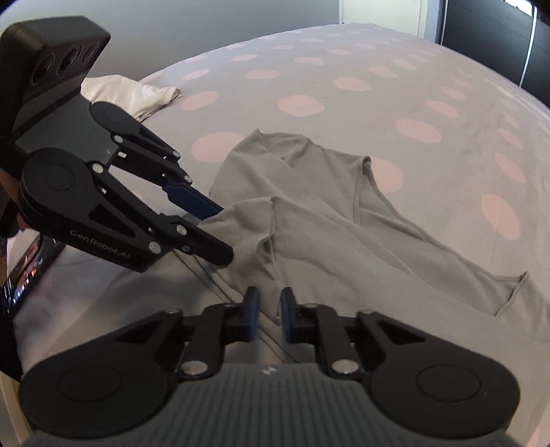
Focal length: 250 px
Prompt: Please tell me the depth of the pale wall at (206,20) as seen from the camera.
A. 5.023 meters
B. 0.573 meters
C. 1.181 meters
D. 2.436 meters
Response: C

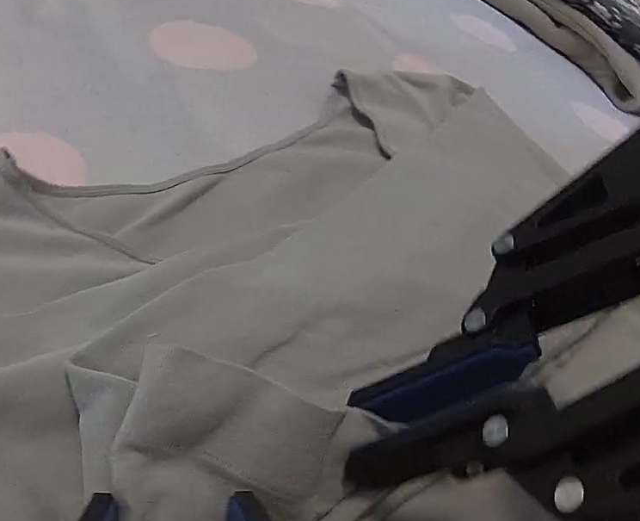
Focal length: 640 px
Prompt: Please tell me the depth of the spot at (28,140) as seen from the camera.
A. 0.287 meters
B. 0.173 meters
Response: A

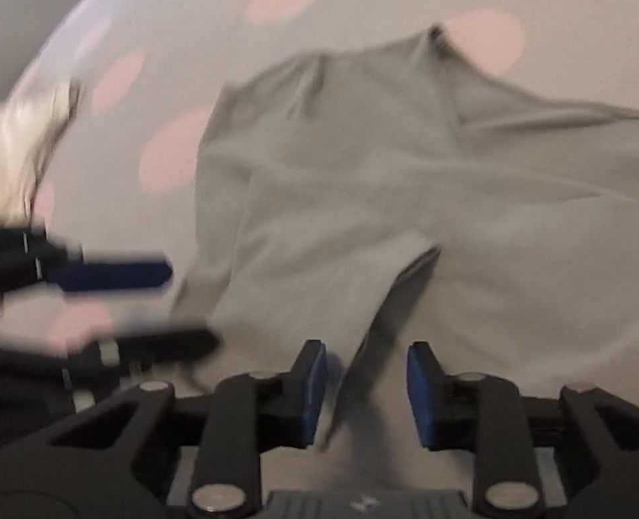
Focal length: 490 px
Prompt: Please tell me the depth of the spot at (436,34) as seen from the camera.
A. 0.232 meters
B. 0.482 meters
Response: A

